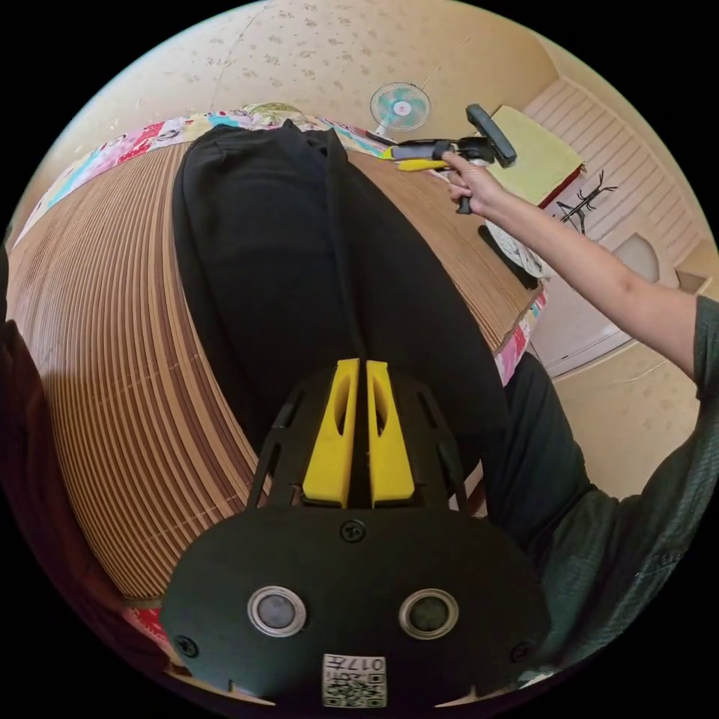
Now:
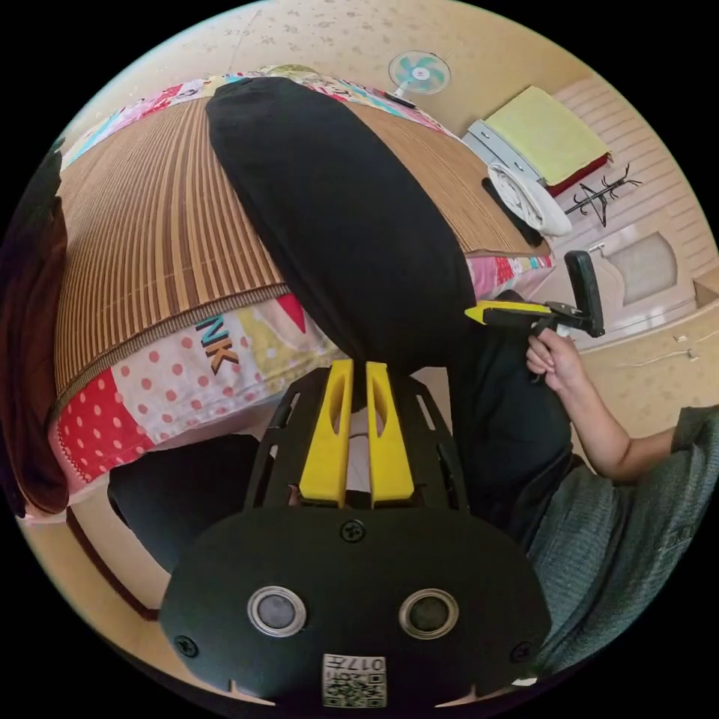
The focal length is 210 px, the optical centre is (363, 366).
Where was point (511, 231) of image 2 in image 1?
[512, 283]
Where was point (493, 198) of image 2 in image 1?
[492, 247]
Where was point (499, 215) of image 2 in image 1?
[500, 267]
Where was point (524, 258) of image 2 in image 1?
[528, 311]
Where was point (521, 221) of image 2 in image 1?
[519, 268]
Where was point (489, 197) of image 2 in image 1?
[488, 247]
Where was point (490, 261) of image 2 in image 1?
[512, 342]
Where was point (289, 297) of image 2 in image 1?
hidden
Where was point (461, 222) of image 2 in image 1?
[485, 305]
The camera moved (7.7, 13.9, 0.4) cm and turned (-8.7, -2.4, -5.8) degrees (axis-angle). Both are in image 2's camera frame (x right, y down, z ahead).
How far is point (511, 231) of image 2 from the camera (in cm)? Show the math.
Match in image 1: (512, 283)
Lens distortion: too large to triangulate
Estimated depth ≈ 51.1 cm
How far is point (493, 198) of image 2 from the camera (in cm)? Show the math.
Match in image 1: (492, 247)
Lens distortion: too large to triangulate
Estimated depth ≈ 54.3 cm
